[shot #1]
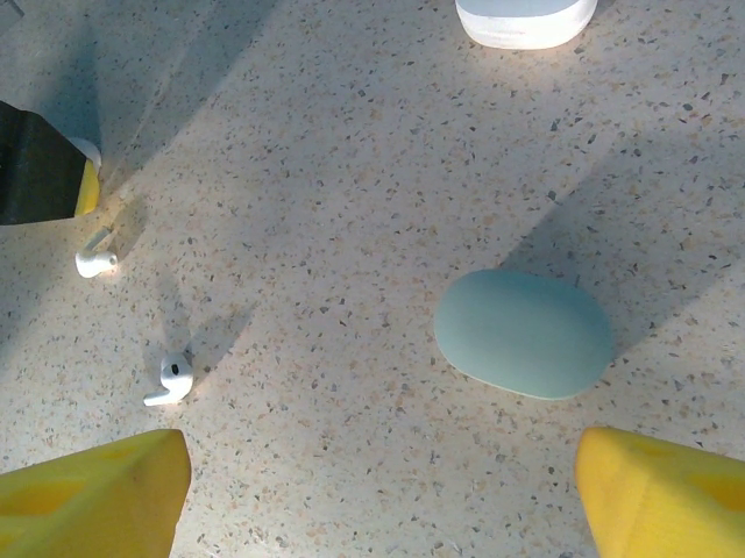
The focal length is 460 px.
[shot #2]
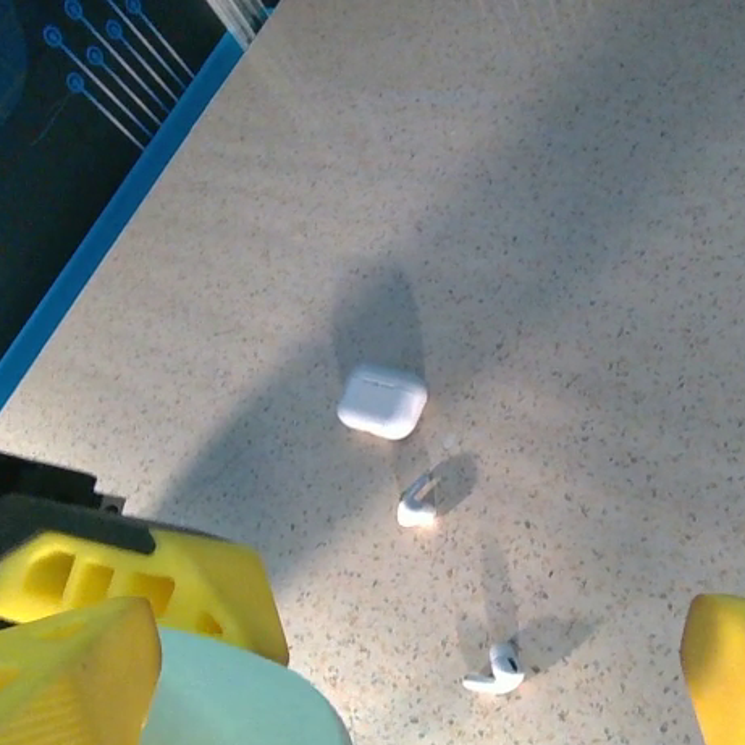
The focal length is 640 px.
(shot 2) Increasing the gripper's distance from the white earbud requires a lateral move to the left.
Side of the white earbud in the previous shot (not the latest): left.
